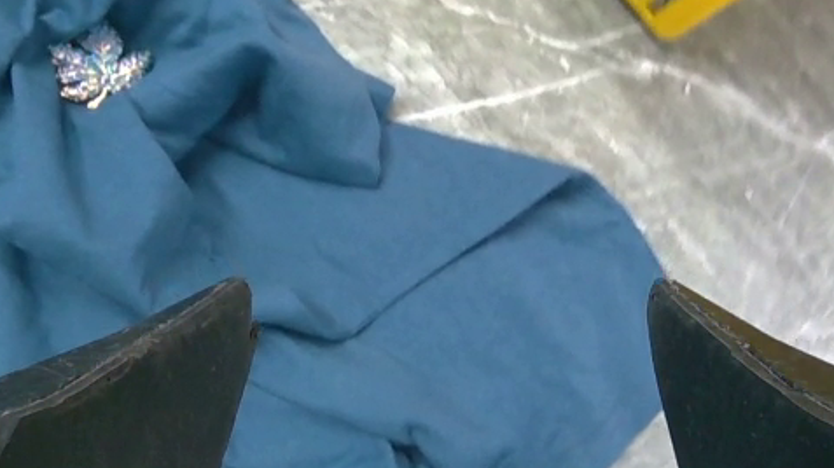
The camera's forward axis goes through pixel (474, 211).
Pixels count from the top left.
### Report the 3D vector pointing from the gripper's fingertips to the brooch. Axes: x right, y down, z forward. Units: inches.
-6.5, -3.3, 6.2

